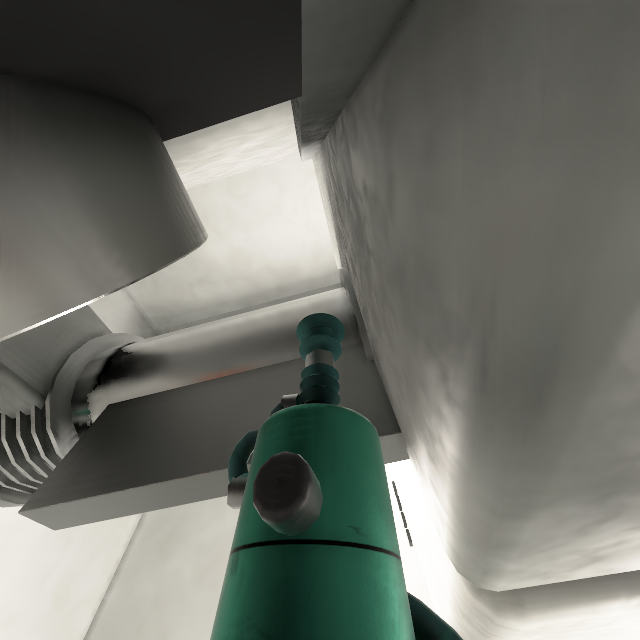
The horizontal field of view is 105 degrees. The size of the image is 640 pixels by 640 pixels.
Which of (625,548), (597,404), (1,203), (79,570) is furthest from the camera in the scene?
(79,570)

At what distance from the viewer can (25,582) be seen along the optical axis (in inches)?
61.76

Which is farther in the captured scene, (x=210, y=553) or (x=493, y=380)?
(x=210, y=553)

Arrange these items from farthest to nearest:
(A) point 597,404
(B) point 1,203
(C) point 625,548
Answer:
(C) point 625,548 → (A) point 597,404 → (B) point 1,203

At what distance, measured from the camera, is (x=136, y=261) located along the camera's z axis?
6.3 cm

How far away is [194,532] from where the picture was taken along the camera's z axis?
217.0 centimetres

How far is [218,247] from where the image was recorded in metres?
2.69

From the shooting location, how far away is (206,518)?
7.354 ft

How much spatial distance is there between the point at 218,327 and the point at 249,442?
44.8 cm

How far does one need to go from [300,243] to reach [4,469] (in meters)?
2.57

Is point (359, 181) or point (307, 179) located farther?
point (307, 179)

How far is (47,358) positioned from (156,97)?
24.48 inches

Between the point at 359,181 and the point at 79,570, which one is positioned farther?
the point at 79,570

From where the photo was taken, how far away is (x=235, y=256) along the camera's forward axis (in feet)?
9.02

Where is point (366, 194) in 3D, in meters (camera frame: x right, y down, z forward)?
(0.030, -0.080, 0.155)

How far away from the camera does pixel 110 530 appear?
6.936 feet

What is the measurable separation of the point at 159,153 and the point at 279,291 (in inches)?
117.11

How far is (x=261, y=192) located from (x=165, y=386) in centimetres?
245.7

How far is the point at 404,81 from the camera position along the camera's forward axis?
72 millimetres

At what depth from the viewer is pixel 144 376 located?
45.4 cm

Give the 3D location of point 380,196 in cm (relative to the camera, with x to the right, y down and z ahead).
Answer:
(3.1, -6.4, 12.6)

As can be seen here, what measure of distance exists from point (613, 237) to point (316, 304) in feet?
1.40

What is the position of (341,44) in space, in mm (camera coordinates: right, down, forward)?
(6, -80, 71)
